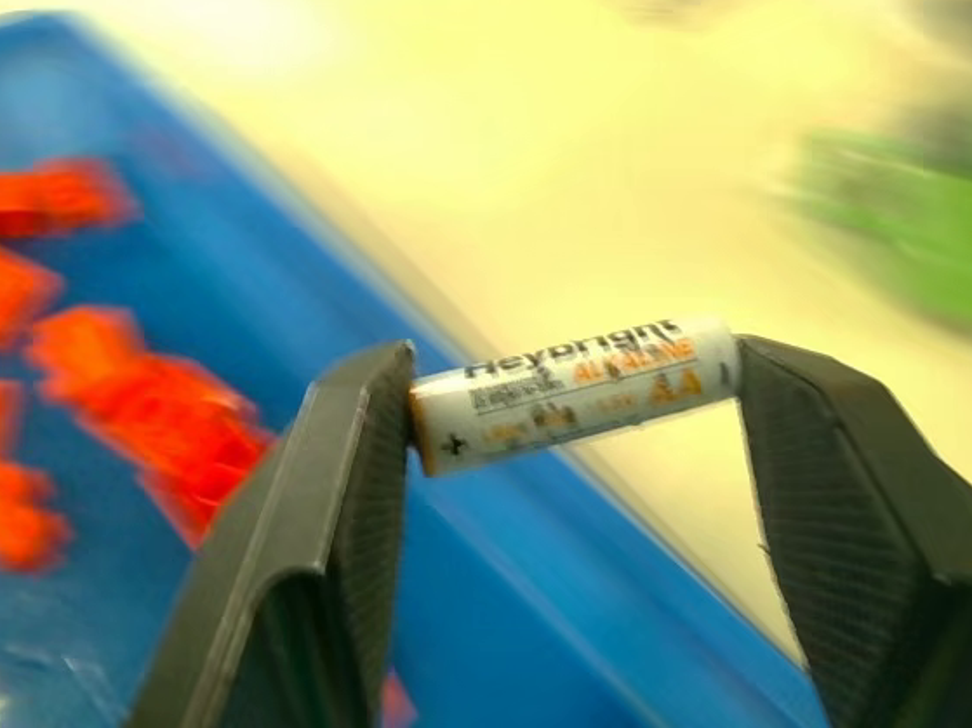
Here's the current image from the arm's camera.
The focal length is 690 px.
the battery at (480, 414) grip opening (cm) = 1.4
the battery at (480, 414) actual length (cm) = 4.7
